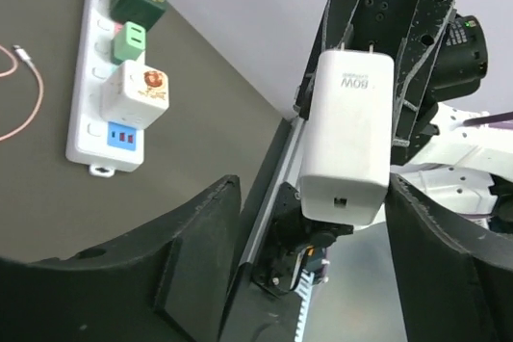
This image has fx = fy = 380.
[request] From the viewpoint of someone standing in front of the camera but facing away from the lens, on which side, right or left, does the white power strip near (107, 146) sit relative to the white adapter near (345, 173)?
[reply] left
[request] Measuring sideways from the white adapter, which edge of the frame, right or left, could a ruler reach in the shortest distance?
[reply] right
[request] With two side-by-side cameras at this spot, which would have the bigger pixel offset between views: the white power strip or the white adapter?
[reply] the white adapter
